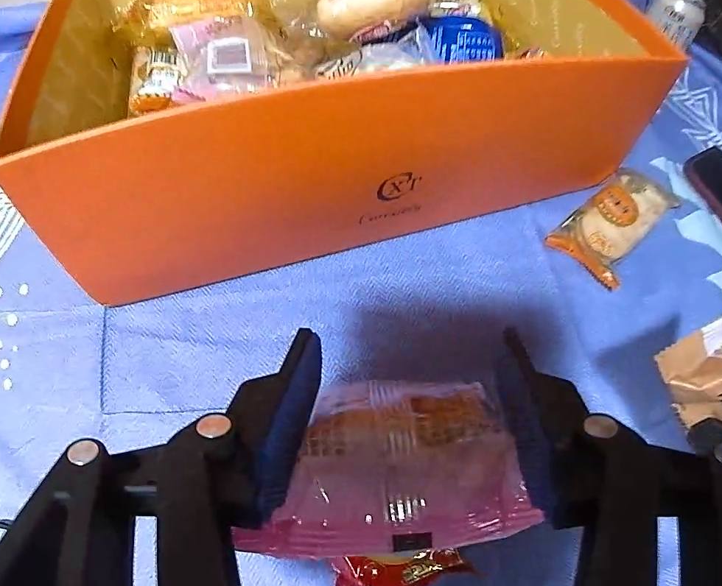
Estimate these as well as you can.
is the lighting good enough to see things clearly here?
yes, it's fairly bright, though a bit soft
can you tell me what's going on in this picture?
a black gripper is around a wrapped snack on a blue cloth, in front of an orange box filled with more packaged food.
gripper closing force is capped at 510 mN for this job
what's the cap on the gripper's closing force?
510 mN
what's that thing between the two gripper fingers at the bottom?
it's a packaged snack in a clear and pink plastic wrapper.
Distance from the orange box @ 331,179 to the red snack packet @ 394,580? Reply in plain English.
About 16.6 centimeters, straight-line.
